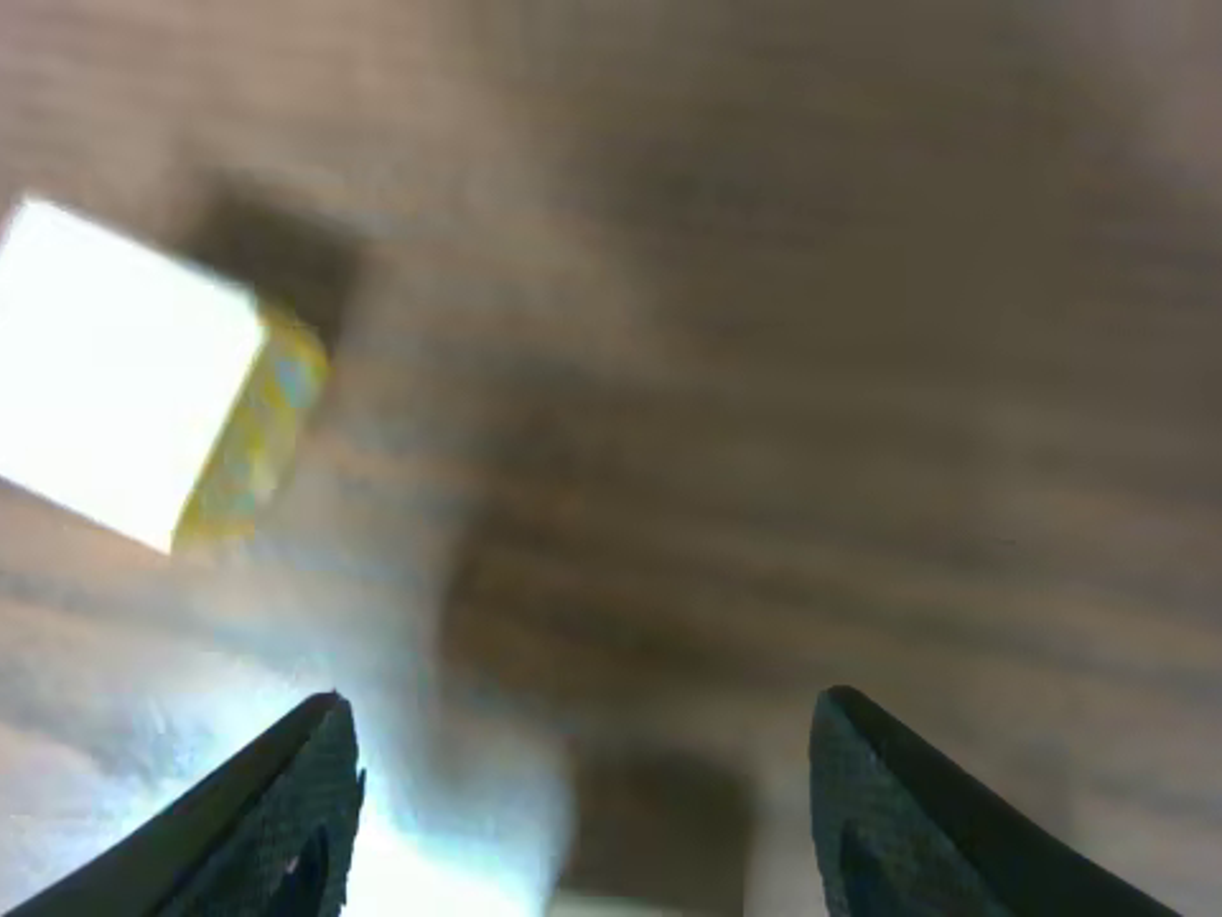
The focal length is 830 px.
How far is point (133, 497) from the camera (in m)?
0.100
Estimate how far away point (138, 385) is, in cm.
10.0
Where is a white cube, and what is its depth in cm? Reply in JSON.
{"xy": [90, 370], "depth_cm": 10.0}
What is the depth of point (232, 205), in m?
0.134
